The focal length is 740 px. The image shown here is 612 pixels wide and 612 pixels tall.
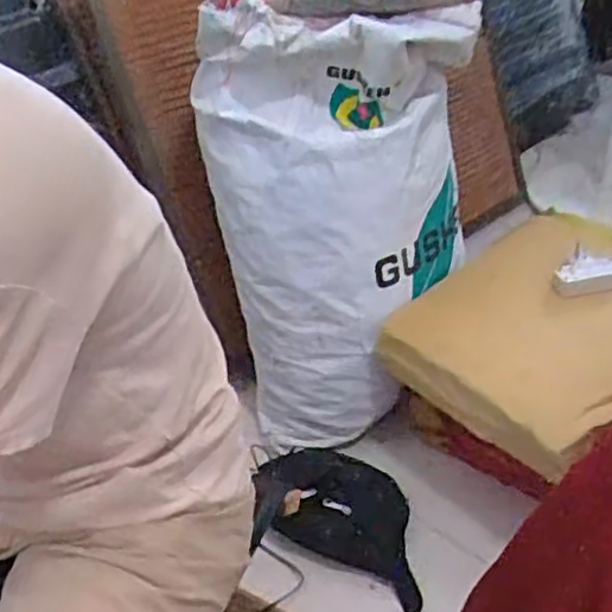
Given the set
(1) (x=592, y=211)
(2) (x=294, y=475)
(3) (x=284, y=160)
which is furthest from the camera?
(1) (x=592, y=211)

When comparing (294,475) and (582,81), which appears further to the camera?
(582,81)

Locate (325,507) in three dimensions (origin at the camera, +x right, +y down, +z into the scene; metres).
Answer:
(0.027, 0.280, 1.047)

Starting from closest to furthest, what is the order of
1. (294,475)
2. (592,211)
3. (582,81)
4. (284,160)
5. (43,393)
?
(43,393) → (284,160) → (294,475) → (592,211) → (582,81)

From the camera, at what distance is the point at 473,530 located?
3.340 feet

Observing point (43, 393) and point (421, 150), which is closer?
point (43, 393)

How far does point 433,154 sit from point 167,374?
0.606 m

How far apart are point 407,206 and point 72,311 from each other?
0.649 m

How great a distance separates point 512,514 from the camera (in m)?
1.016

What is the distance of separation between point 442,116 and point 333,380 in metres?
0.415

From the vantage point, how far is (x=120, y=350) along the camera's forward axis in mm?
557

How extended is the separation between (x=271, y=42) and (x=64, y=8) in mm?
329

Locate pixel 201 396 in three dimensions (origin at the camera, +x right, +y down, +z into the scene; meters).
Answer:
(-0.089, 0.077, 0.631)

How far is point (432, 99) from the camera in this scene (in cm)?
100.4

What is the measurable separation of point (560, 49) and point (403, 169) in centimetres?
121.4

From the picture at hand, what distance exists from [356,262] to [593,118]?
1.072 metres

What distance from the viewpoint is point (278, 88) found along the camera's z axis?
0.972 meters

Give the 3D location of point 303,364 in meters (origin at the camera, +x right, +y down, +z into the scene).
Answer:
(-0.005, 0.088, 1.119)

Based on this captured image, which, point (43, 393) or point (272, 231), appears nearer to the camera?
point (43, 393)

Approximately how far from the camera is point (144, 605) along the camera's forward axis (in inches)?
23.02

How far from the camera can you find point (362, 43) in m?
0.939

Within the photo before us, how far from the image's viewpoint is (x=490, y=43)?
1744 mm

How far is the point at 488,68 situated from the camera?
1804 mm
